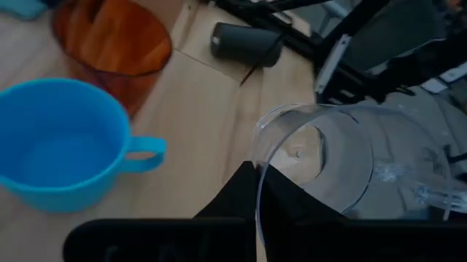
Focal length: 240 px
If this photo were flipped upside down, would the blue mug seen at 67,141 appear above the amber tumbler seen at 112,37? yes
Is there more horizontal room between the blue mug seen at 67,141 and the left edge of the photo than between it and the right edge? no
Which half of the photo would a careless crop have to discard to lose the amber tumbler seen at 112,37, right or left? left
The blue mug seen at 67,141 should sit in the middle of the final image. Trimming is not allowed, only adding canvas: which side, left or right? left
